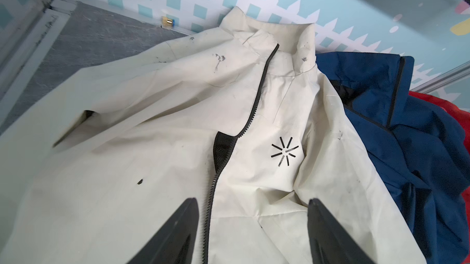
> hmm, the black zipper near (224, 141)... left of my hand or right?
left
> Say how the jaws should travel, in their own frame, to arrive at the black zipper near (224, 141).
5.2 cm to the left / 11.3 cm down / 21.2 cm forward
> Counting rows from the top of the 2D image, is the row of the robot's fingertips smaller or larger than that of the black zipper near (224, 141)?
larger
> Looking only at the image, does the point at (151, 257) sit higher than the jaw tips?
no
